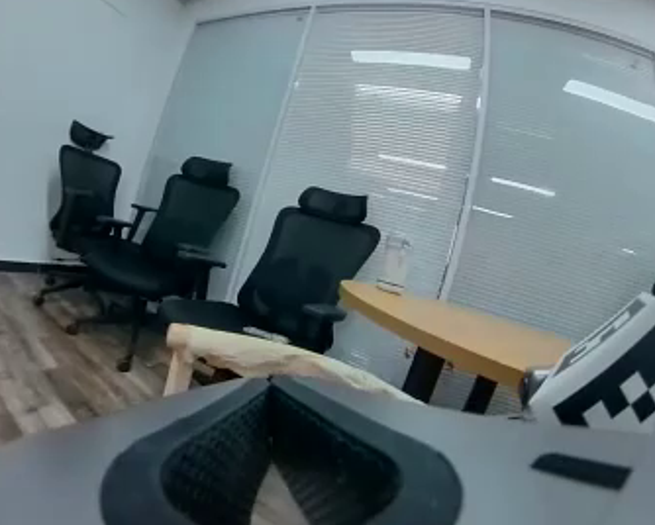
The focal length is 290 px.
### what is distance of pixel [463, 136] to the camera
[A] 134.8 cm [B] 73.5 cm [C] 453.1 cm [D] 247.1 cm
[A] 134.8 cm

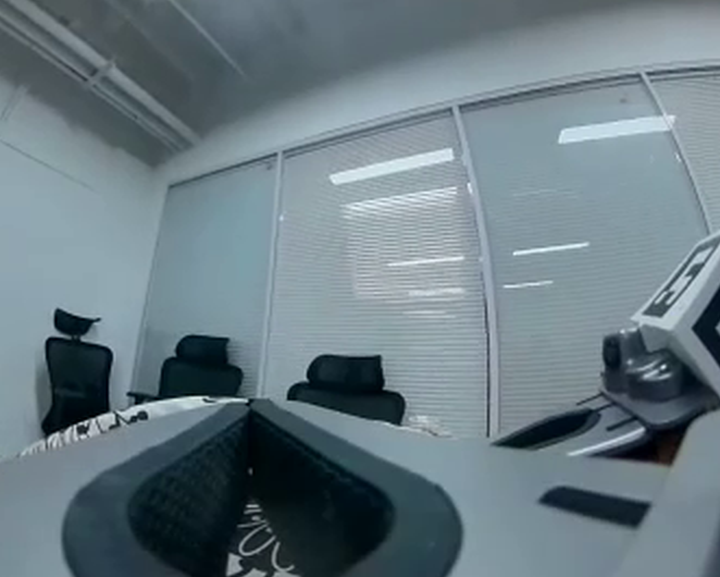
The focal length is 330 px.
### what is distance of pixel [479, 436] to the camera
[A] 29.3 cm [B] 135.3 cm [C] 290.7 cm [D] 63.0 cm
[B] 135.3 cm

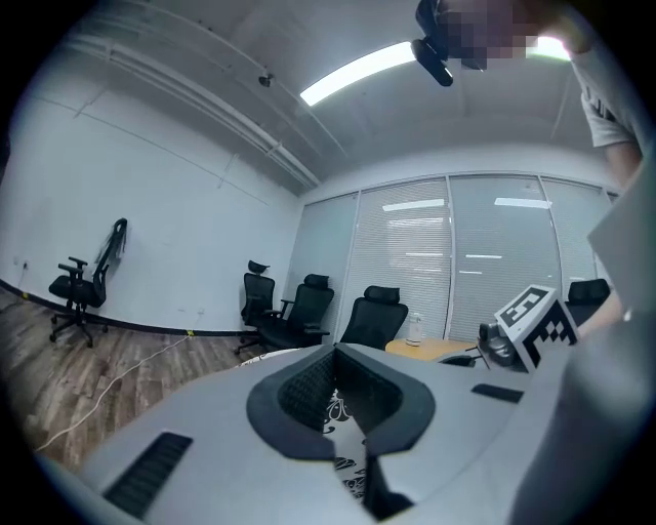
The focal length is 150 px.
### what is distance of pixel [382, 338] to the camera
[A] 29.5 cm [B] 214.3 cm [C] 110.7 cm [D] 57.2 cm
[C] 110.7 cm

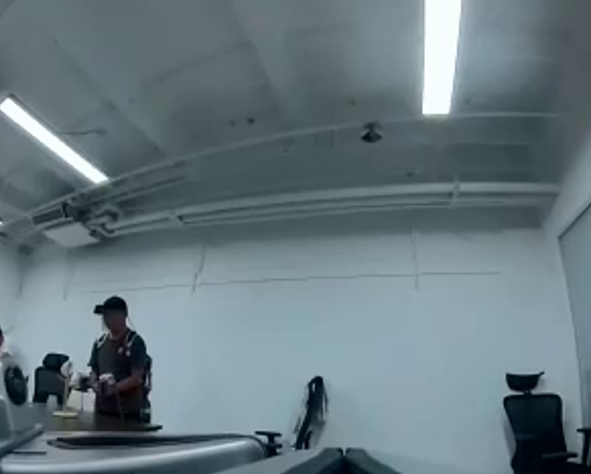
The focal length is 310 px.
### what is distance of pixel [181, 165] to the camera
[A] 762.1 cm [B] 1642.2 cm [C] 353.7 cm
[C] 353.7 cm

